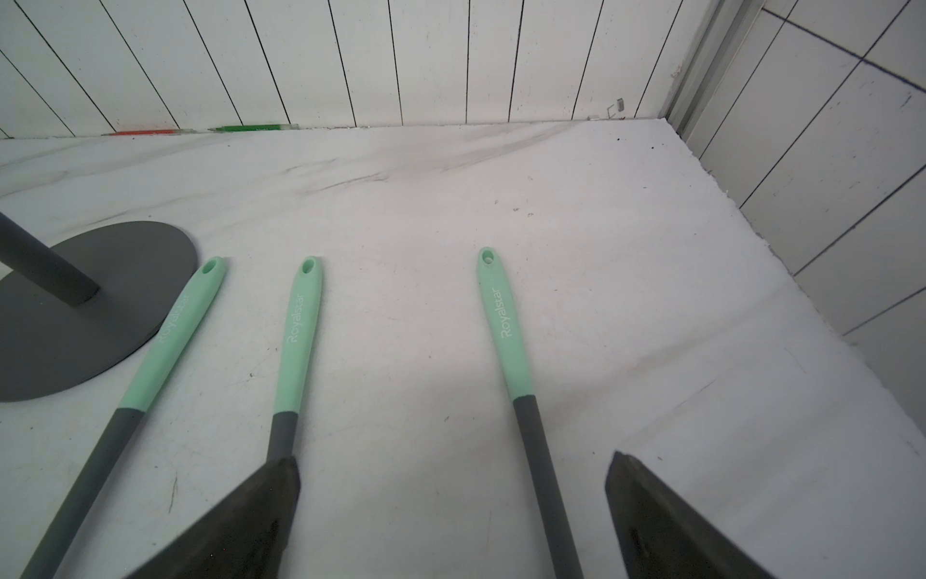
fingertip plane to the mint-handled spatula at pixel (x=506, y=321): 4.3 inches.
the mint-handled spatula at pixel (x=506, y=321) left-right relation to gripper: Right.
